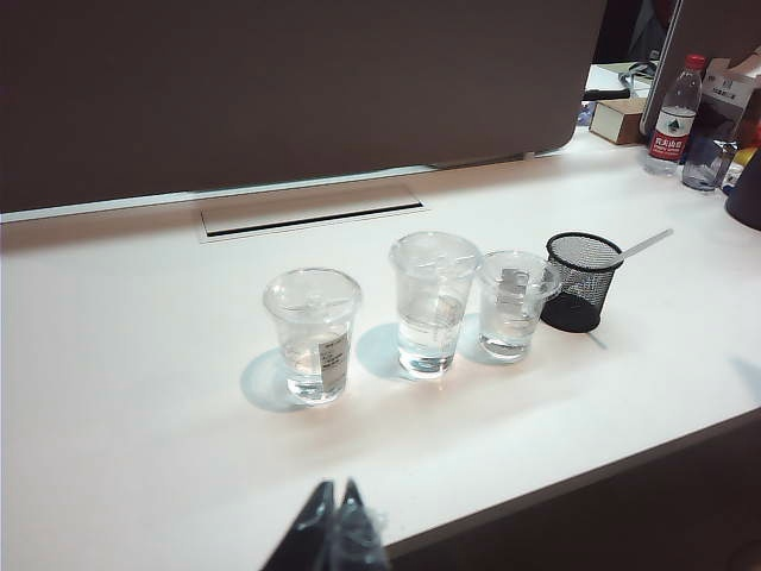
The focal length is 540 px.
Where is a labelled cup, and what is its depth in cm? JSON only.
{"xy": [313, 302], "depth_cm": 51.7}
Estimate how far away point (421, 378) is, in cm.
61.0
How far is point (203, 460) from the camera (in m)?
0.510
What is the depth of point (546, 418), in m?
0.571
